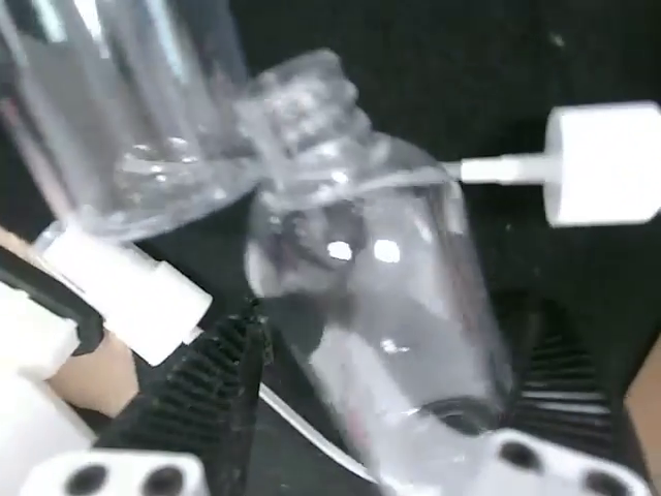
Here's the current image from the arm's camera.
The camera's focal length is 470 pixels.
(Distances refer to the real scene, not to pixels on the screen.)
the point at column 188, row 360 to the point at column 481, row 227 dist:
7.6 cm
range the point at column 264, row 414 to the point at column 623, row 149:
12.6 cm
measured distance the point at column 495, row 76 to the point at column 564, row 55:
1.4 cm
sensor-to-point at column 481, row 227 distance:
11.6 cm
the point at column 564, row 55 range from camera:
9.5 cm
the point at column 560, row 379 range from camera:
9.4 cm
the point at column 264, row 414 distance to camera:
15.5 cm
